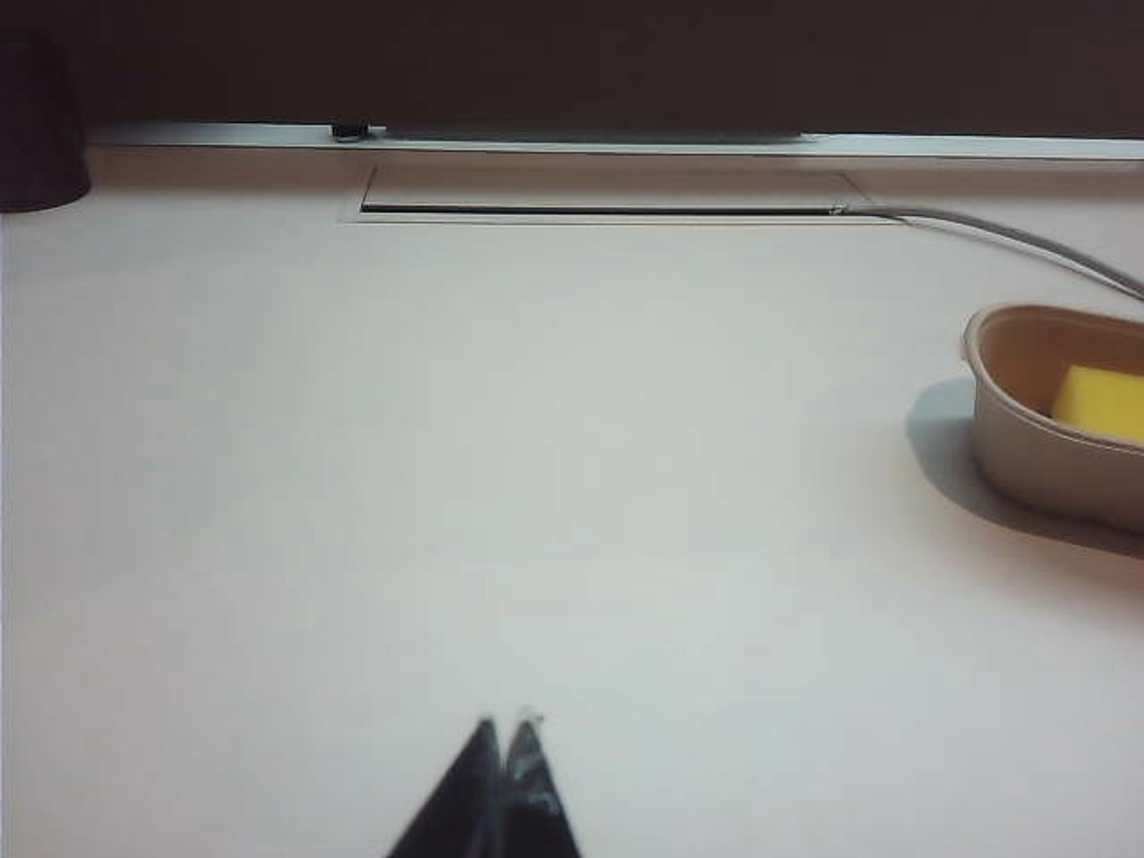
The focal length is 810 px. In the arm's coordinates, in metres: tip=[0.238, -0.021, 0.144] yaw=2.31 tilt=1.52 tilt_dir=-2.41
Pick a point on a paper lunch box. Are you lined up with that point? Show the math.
Paper lunch box: at (1057, 456)
Going straight down, the gripper lands: below the image
Offset right in the image ≈ 0.184 m
Offset up in the image ≈ 0.192 m
Image right, in the arm's axes = (cos(yaw), sin(yaw)) = (cos(2.31), sin(2.31)) = (-0.674, 0.739)
Image up, in the arm's axes = (-sin(yaw), cos(yaw)) = (-0.739, -0.674)
Move = offset right · image right + offset up · image up = 0.184 · (-0.674, 0.739) + 0.192 · (-0.739, -0.674) = (-0.266, 0.007) m
Goal = tip + move = (0.238, -0.021) + (-0.266, 0.007) = (-0.028, -0.014) m
Length of the move = √((-0.266)² + 0.007²) = 0.266 m
Lined up (within 0.02 m)? 0.266 ≥ 0.02, so no
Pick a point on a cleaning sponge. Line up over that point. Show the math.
Cleaning sponge: at (1098, 401)
Going straight down, the gripper lands: below the image
Offset right in the image ≈ 0.217 m
Offset up in the image ≈ 0.228 m
Image right, in the arm's axes = (cos(yaw), sin(yaw)) = (cos(2.31), sin(2.31)) = (-0.674, 0.739)
Image up, in the arm's axes = (-sin(yaw), cos(yaw)) = (-0.739, -0.674)
Move = offset right · image right + offset up · image up = 0.217 · (-0.674, 0.739) + 0.228 · (-0.739, -0.674) = (-0.315, 0.007) m
Goal = tip + move = (0.238, -0.021) + (-0.315, 0.007) = (-0.077, -0.014) m
Length of the move = √((-0.315)² + 0.007²) = 0.315 m
Lined up before the move (within 0.02 m)? 0.315 ≥ 0.02, so no
